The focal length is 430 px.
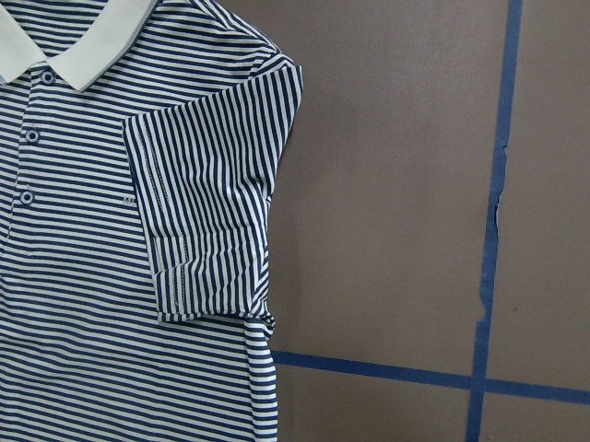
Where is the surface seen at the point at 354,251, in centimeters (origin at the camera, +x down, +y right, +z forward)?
(2.5, 4.4, 32.5)

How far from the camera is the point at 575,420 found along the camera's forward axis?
30.5cm

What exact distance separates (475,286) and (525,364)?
6.5 cm

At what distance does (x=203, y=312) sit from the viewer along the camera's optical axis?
0.312 m

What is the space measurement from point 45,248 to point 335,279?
230 mm

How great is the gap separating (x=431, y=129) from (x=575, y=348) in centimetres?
19.1

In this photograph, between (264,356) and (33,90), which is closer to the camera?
(264,356)

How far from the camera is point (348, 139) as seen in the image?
0.330 meters

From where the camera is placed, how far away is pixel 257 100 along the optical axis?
316 millimetres

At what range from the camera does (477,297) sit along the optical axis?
1.033 ft

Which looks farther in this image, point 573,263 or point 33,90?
point 33,90

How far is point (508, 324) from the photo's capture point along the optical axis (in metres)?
0.312

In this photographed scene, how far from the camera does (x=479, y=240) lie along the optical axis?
31.7cm

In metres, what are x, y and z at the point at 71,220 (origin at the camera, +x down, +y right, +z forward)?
(0.001, -0.180, 0.341)

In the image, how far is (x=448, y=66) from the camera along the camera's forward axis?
0.326 m

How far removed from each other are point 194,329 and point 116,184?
0.131 m

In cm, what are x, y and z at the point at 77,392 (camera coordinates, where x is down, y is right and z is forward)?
(13.5, -16.9, 33.0)

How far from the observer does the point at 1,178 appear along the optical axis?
1.146 ft

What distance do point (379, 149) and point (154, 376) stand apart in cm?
24.5

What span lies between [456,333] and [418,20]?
0.240m
